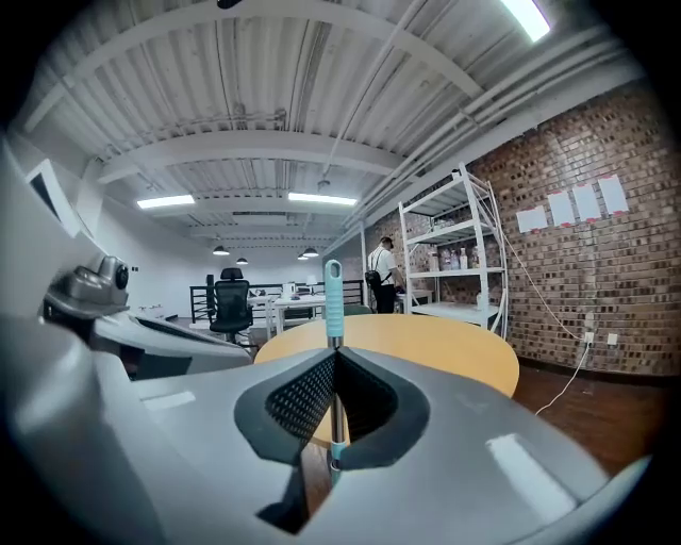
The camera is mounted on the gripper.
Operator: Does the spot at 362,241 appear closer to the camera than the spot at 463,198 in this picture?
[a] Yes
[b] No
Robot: [b] No
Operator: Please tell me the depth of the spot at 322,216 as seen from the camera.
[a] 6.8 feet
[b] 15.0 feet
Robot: [b] 15.0 feet
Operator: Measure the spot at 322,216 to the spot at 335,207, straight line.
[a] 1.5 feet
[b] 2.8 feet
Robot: [b] 2.8 feet
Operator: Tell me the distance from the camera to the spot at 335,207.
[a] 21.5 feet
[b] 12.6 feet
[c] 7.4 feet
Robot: [b] 12.6 feet
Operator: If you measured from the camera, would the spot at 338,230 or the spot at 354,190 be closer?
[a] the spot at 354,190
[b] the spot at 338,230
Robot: [a] the spot at 354,190
